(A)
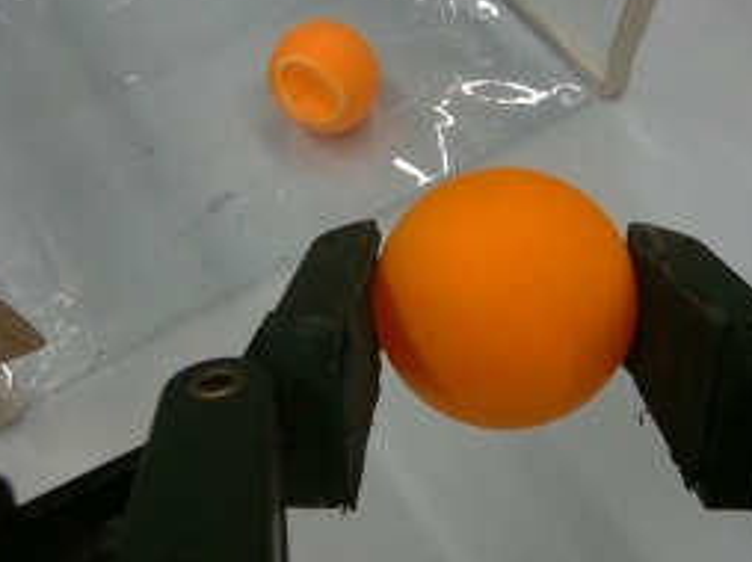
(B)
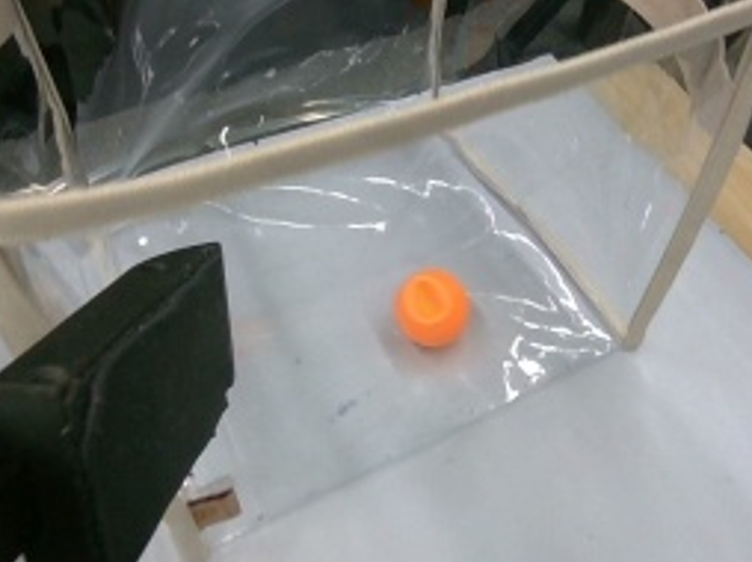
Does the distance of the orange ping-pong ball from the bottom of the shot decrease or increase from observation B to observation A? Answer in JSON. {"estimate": "increase"}
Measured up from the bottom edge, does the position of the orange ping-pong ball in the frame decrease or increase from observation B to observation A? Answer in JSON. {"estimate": "increase"}
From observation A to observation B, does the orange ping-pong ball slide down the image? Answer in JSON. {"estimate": "yes"}
